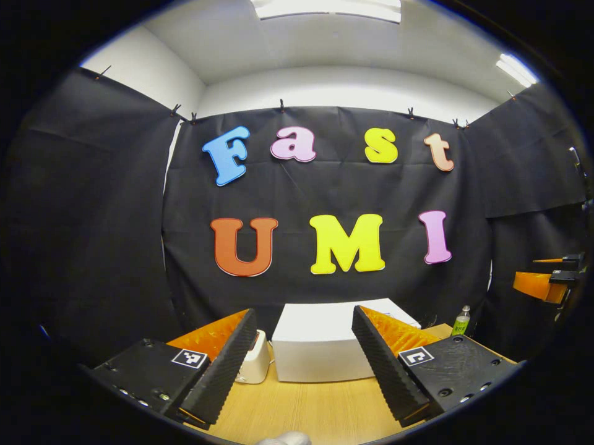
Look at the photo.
Measured from the camera, the closer of the microwave at pixel <314, 349> and the green bottle at pixel <460, 320> is the microwave.
Measured from the camera, the closer of point <314, 194> and the appliance at pixel <256, 363> is the appliance at pixel <256, 363>.
Measured from the camera, the closer of point <341, 369> and point <340, 277> is point <341, 369>.
Measured from the camera, the closer of point <399, 316> and point <288, 374> is point <288, 374>.
Point <338, 211> sits 83.5 cm from the camera.
Relative to the camera, point <358, 175> sits at a depth of 84.3 cm.
